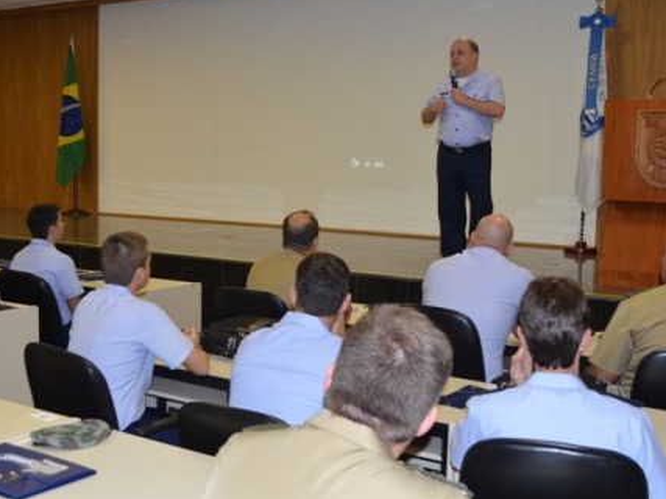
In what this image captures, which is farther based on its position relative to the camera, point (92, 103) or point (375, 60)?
point (92, 103)

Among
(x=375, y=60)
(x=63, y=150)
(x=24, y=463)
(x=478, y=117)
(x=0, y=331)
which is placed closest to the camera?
(x=24, y=463)

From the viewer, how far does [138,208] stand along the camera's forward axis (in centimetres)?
1187

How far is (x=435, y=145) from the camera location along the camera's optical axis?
31.7ft

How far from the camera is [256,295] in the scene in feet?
13.9

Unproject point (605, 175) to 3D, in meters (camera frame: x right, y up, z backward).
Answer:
(1.79, 0.49, -6.05)

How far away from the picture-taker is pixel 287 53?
34.5 ft

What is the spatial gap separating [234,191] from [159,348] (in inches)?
314

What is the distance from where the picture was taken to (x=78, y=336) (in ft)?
10.5

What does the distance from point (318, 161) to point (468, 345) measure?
6.87m

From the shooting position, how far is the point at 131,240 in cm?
339

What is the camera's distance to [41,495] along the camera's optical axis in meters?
1.98

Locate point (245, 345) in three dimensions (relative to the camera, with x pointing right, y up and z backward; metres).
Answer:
(-0.26, -0.28, -2.67)

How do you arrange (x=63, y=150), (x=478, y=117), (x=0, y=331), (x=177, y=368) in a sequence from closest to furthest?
(x=177, y=368), (x=0, y=331), (x=478, y=117), (x=63, y=150)

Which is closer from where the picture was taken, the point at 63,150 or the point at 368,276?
the point at 368,276

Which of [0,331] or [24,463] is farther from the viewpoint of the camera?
[0,331]

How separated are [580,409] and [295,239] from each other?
8.27 feet

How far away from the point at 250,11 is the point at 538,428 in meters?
9.22

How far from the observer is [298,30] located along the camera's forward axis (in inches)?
409

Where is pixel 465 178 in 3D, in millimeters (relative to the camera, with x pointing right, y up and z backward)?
(964, 517, -6653)

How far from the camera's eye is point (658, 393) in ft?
10.4

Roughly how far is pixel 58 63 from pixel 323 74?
4.37 metres

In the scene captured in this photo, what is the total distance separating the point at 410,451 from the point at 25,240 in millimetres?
6464
